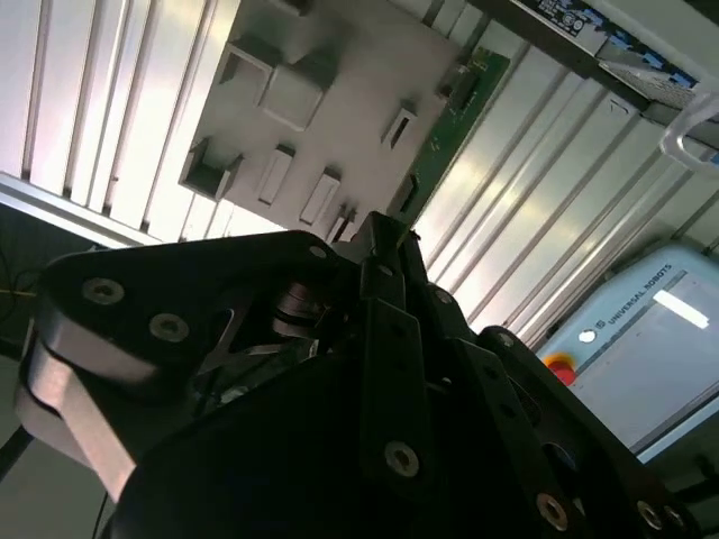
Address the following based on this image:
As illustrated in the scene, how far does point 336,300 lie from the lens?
119 millimetres

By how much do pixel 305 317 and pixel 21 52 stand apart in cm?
42.1

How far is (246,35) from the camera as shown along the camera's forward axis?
0.35 meters

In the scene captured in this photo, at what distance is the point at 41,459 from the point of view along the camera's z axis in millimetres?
1419

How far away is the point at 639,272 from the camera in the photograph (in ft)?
1.38

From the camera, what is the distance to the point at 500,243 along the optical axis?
17.71 inches

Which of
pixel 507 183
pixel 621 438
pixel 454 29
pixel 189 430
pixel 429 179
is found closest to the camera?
pixel 189 430

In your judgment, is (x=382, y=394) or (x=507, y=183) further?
(x=507, y=183)

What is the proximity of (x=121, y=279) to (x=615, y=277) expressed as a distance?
0.46 metres

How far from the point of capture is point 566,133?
390 millimetres

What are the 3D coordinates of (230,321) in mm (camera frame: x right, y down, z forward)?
(-28, 12, 100)

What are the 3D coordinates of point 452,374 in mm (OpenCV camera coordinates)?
(21, 24, 100)

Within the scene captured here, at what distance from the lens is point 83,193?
439 mm

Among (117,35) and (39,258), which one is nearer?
(117,35)

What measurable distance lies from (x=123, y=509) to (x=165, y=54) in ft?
1.32

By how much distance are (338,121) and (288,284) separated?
0.999 ft

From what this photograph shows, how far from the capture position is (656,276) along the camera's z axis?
0.42m

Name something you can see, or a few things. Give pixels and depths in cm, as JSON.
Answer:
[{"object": "grey fixture plate", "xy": [336, 102], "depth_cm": 37.8}, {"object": "ram", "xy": [452, 122], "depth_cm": 16.3}]
